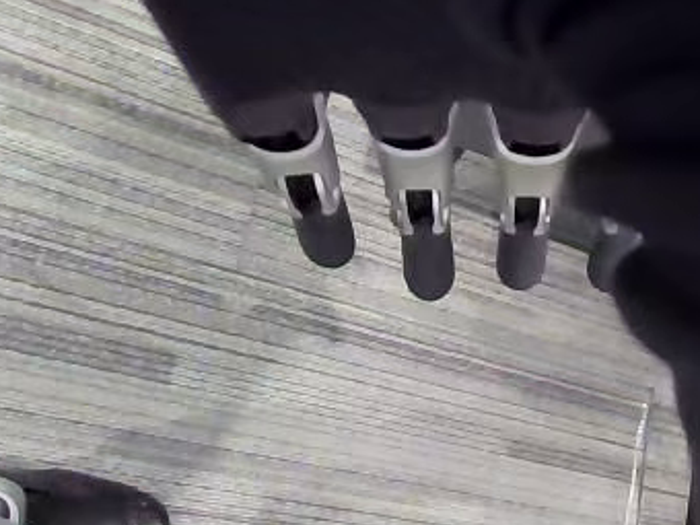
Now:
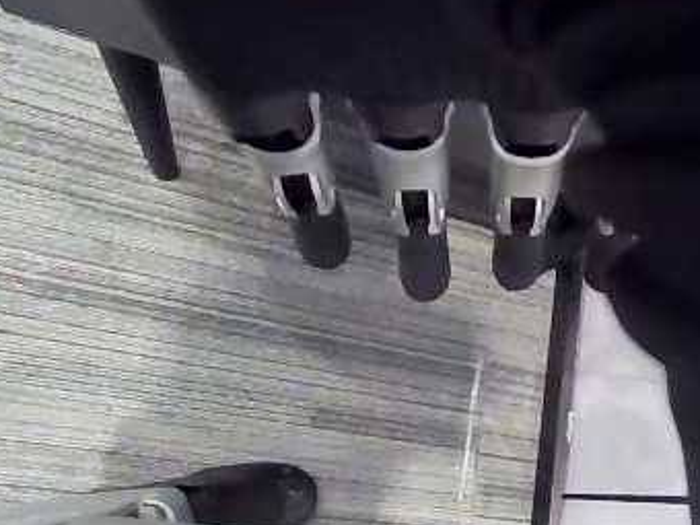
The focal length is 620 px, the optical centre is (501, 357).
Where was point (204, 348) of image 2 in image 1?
[426, 381]
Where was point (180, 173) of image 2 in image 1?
hidden
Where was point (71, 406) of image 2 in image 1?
[321, 430]
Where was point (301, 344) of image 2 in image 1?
[505, 381]
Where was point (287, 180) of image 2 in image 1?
on the gripper
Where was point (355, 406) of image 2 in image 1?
[545, 439]
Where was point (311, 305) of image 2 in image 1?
[514, 346]
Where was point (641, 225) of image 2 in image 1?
on the gripper
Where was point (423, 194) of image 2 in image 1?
on the gripper
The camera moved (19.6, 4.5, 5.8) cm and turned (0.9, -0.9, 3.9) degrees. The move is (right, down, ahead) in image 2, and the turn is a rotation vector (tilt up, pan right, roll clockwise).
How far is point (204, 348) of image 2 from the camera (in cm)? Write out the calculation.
Same point in image 1: (426, 381)
Lens distortion: small
With the camera's turn undone = (426, 381) rotated by (-0.9, 0.9, -3.9) degrees = (438, 395)
Disparity in x = 438 - 204 = 234 px
Pixels from centre = 438 - 501 = -63 px
Depth = (focal length * move right - pixels from centre * move ahead) / disparity = (620 * 19.6 - (-63) * 5.8) / 234 = (12152 - (-365.4)) / 234 = 12517.4 / 234 = 53.5 cm
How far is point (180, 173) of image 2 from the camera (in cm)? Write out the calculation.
Same point in image 1: hidden, so can't triangulate
Estimated depth: about 54.2 cm
